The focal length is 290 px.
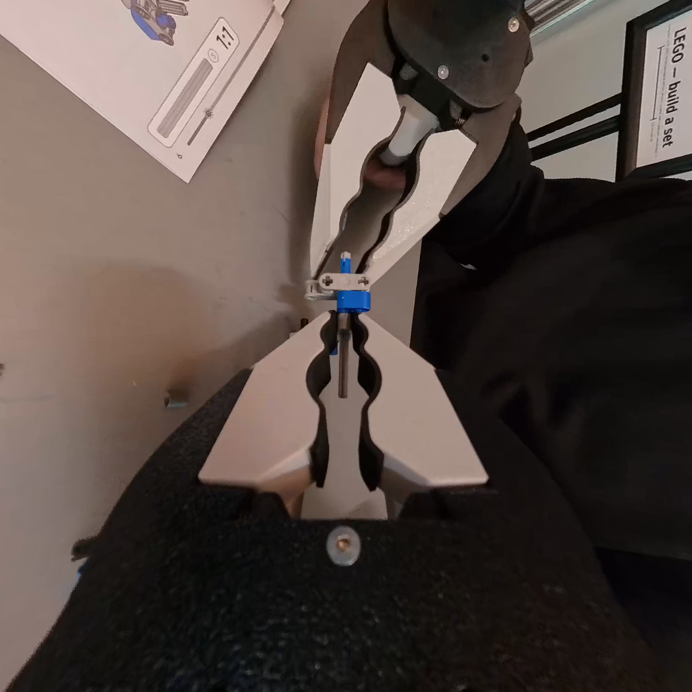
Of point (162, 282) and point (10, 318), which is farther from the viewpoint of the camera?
point (162, 282)

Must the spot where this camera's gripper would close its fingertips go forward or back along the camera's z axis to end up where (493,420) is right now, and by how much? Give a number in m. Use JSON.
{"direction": "back", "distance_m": 0.074}

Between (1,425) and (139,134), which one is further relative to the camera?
(139,134)

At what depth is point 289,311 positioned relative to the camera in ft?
0.620

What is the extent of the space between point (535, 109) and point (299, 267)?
3383mm

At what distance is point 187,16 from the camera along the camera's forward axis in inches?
4.87

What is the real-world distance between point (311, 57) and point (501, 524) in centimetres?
27.8

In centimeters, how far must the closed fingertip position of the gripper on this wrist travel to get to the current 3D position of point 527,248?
29.7

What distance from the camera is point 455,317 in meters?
0.326

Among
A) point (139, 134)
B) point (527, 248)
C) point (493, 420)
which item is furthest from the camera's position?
point (527, 248)

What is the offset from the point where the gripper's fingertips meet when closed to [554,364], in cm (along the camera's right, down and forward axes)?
(21.2, 3.3, 14.2)

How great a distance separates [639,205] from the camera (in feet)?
1.006

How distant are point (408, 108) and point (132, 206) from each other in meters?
0.149

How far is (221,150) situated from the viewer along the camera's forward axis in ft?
0.505

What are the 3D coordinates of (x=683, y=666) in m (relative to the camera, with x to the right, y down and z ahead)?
(0.255, 0.242, 0.219)

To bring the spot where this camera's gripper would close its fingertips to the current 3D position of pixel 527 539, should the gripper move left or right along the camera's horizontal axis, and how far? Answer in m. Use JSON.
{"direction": "right", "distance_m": 0.034}

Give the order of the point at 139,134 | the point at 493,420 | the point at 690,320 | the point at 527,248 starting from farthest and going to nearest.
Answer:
the point at 527,248 → the point at 690,320 → the point at 139,134 → the point at 493,420

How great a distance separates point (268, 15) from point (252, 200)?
0.087 metres

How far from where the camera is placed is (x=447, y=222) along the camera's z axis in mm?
346

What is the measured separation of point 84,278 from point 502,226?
393 mm

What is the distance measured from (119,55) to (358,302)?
0.445ft

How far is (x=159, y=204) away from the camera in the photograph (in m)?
0.133

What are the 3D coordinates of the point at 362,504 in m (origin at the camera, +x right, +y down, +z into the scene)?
(0.014, 0.136, 0.249)

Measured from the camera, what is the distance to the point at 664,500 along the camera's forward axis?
0.240 m

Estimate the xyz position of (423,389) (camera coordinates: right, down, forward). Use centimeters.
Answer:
(2.4, 1.3, 8.9)

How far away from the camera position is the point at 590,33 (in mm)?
2380
